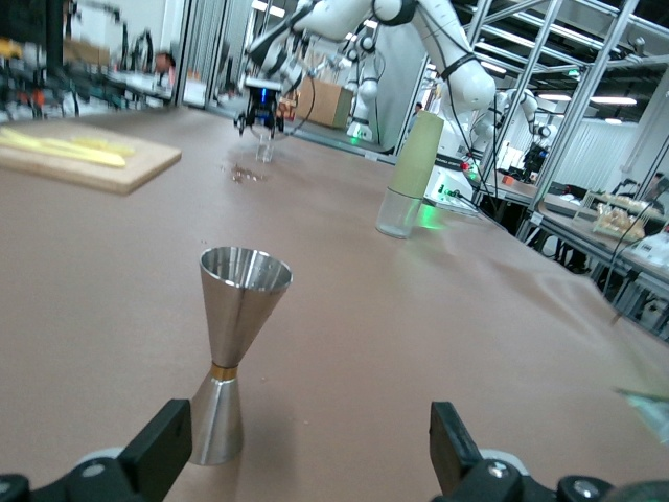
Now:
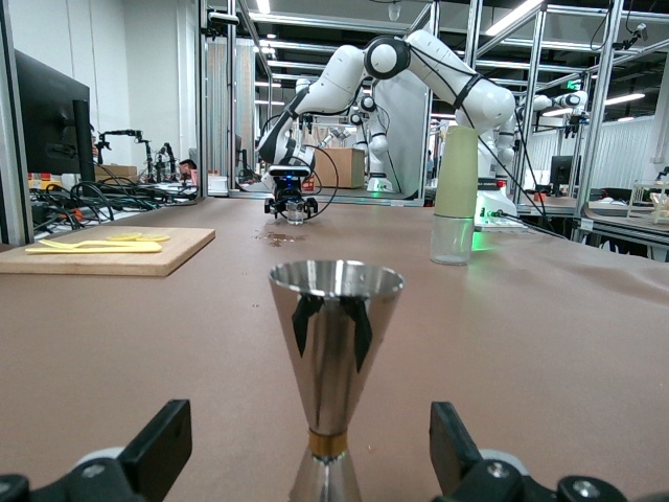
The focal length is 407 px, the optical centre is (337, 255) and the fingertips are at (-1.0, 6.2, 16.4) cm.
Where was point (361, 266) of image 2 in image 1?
[268, 257]
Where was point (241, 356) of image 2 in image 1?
[181, 287]
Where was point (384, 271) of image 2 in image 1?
[282, 266]
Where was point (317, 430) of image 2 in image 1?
[216, 363]
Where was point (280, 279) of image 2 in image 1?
[206, 262]
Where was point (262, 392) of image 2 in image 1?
[192, 322]
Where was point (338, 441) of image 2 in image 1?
[230, 372]
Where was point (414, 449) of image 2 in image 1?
[298, 386]
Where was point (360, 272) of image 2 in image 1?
[267, 262]
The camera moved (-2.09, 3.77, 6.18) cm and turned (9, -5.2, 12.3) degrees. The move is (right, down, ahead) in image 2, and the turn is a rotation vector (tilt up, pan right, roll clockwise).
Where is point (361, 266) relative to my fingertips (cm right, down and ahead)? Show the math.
Match in image 1: (268, 257)
Lens distortion: small
Without the rotation = (268, 257) rotated by (-9, 5.2, -12.3) degrees = (313, 332)
Shift in y = 332 - 266 = 66 px
Pixels from centre = 332 - 255 = 77 px
Depth = (focal length * move down - pixels from centre * move ahead) / shift = (407 * 3.77 - 77 * 6.18) / 66 = (1534.39 - 475.86) / 66 = 1058.53 / 66 = 16.0 cm
Right of the camera = (x - centre x) * depth / focal length = (361 - 337) * 16.0 / 407 = 0.9 cm
Down from the camera = (y - centre y) * depth / focal length = (266 - 255) * 16.0 / 407 = 0.4 cm
Offset = (right, down, depth) - fingertips = (0.9, 0.4, 16.0) - (-1.0, 6.2, 16.4) = (1.9, -5.8, -0.4) cm
Is that point where the fingertips would close? no
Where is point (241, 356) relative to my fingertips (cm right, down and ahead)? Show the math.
Match in image 1: (181, 287)
Lens distortion: small
Without the rotation = (181, 287) rotated by (-9, 5.2, -12.3) degrees = (235, 379)
Shift in y = 379 - 356 = 23 px
Pixels from centre = 379 - 255 = 124 px
Depth = (focal length * move down - pixels from centre * move ahead) / shift = (407 * 3.77 - 124 * 6.18) / 23 = (1534.39 - 766.32) / 23 = 768.07 / 23 = 33.4 cm
Right of the camera = (x - centre x) * depth / focal length = (241 - 337) * 33.4 / 407 = -7.9 cm
Down from the camera = (y - centre y) * depth / focal length = (356 - 255) * 33.4 / 407 = 8.3 cm
Offset = (right, down, depth) - fingertips = (-7.9, 8.3, 33.4) - (-1.0, 6.2, 16.4) = (-6.9, 2.1, 17.0) cm
Is that point where the fingertips would close? no
